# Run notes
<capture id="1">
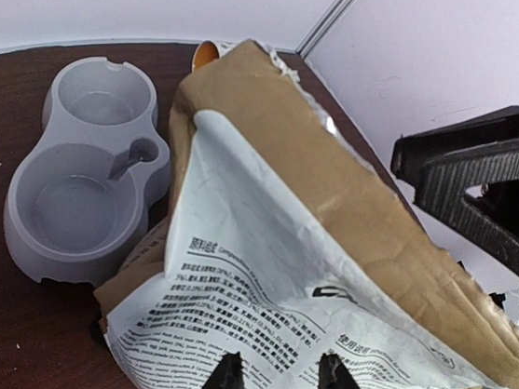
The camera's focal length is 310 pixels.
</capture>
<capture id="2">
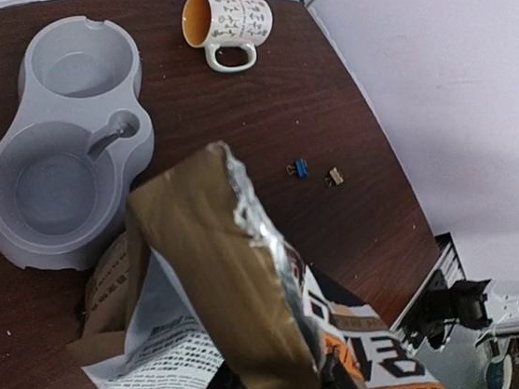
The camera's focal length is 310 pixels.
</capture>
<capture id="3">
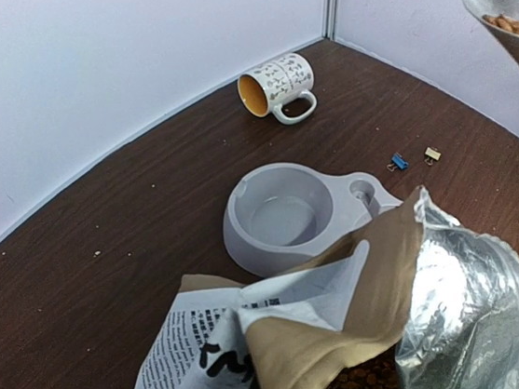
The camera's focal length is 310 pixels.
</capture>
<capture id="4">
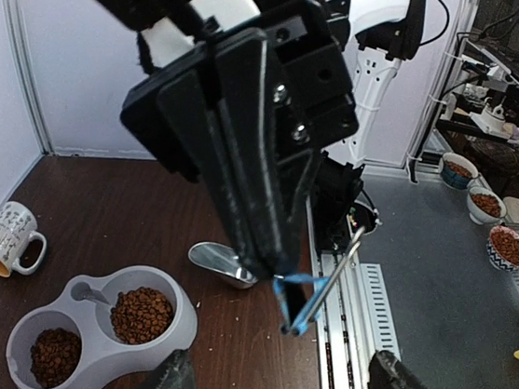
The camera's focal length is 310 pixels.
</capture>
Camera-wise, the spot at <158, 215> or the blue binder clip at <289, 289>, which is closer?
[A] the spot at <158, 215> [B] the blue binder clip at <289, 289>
[B]
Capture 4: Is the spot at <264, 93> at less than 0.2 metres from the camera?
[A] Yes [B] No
[A]
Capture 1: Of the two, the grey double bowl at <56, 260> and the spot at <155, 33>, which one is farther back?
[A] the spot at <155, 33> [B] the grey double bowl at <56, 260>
[A]
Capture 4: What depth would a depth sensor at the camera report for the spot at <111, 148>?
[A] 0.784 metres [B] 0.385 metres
[A]
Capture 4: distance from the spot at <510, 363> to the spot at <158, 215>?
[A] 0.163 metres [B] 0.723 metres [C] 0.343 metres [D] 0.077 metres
[B]
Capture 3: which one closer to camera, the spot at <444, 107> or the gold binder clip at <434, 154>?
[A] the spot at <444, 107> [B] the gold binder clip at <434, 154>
[B]
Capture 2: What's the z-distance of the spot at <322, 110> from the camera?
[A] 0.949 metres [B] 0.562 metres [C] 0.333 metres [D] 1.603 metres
[B]
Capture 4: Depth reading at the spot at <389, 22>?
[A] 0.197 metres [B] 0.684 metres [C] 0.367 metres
[C]
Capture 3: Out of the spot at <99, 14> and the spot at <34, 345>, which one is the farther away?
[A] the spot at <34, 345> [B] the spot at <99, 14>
[B]
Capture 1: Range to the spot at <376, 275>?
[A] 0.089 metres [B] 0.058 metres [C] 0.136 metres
[A]
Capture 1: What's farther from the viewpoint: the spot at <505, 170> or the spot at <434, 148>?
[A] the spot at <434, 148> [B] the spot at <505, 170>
[A]
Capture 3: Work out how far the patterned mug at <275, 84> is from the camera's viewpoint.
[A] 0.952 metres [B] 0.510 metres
[B]
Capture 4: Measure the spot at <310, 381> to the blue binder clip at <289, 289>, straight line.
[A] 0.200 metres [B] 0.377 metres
[B]
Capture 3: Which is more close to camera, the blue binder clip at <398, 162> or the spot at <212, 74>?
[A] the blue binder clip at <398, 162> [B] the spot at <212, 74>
[A]
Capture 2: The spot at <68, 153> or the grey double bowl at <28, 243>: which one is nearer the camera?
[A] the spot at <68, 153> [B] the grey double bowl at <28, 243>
[B]
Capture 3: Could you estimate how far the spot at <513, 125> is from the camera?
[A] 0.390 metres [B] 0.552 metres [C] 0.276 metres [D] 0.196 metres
[B]
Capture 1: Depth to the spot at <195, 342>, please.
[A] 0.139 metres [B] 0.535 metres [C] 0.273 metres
[A]
